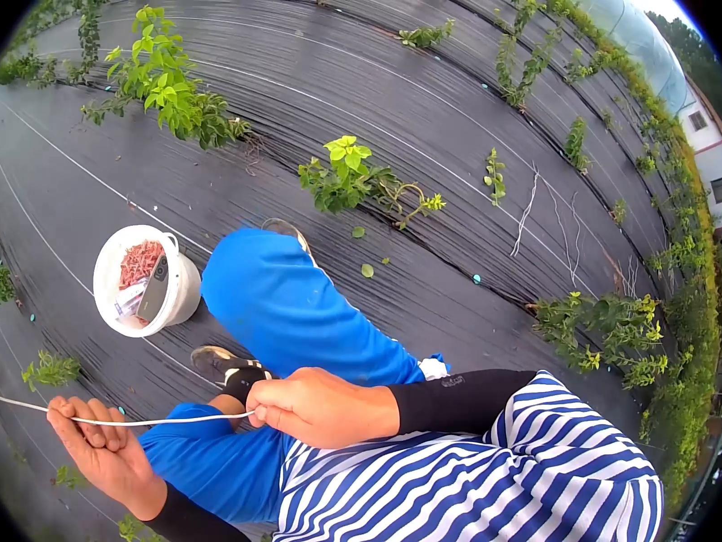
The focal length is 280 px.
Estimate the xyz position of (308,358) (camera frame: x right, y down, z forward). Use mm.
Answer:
(-61, 101, 309)

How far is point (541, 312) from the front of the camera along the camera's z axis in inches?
30.57

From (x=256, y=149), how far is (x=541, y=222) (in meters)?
1.089

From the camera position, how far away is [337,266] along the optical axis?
30.58 inches

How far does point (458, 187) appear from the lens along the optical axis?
35.24 inches

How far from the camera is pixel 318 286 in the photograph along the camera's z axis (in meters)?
0.333

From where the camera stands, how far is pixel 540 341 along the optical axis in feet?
2.816

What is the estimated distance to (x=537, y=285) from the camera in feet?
2.951

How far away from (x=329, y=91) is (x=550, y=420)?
105.1 centimetres

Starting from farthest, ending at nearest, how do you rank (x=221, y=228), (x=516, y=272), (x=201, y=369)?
(x=516, y=272) > (x=221, y=228) > (x=201, y=369)

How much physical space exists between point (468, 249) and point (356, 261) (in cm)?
37.7

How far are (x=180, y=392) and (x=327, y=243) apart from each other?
627 mm

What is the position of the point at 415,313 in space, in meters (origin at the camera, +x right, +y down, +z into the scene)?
(0.164, 0.127, 0.818)

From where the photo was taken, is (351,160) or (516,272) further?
(516,272)

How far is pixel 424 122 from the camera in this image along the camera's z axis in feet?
2.993

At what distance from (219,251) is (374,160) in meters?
0.635

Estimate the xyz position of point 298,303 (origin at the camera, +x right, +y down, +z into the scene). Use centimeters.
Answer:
(-7.0, 3.7, 30.3)

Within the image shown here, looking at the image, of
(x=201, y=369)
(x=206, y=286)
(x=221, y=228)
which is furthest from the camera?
(x=221, y=228)

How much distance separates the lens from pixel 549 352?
2.806 ft

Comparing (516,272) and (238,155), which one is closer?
(238,155)

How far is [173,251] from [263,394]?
17.47 inches

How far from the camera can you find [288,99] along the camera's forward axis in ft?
2.592
